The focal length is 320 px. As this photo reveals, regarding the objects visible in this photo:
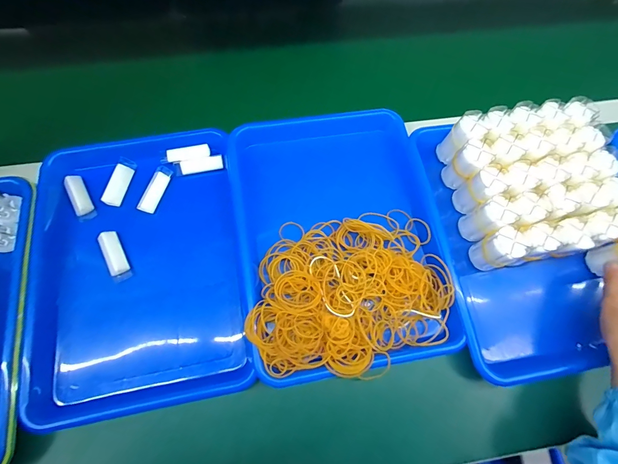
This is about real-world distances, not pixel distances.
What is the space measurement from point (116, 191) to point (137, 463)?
321mm

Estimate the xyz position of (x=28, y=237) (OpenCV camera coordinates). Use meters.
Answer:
(-0.338, 0.006, 0.388)

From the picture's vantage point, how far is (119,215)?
42.4 centimetres

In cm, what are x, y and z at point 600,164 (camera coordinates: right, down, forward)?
(35.4, -8.2, 39.0)

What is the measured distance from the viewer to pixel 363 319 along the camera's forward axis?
37.3cm

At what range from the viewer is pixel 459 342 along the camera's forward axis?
0.362m

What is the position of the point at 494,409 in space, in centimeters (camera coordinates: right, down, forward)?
(21.7, 20.8, 37.6)

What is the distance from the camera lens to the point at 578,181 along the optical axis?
38.2cm

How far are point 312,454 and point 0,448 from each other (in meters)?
0.312

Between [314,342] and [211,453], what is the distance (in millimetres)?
165

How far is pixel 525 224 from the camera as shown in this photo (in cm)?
36.3

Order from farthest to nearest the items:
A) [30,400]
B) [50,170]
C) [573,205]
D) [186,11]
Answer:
1. [186,11]
2. [50,170]
3. [573,205]
4. [30,400]

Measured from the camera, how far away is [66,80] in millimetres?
607

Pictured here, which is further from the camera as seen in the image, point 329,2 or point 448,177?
point 329,2

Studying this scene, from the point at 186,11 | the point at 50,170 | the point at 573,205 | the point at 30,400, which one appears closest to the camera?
the point at 30,400

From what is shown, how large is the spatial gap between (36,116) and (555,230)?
33.68 inches

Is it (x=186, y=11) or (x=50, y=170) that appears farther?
(x=186, y=11)

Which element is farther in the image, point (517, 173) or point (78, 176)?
point (78, 176)

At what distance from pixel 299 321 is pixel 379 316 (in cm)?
9.5

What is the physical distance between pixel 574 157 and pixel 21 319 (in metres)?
0.663

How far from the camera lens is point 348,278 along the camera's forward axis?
38.1cm

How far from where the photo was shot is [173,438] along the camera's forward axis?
1.154ft

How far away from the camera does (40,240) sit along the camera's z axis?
39.3 centimetres
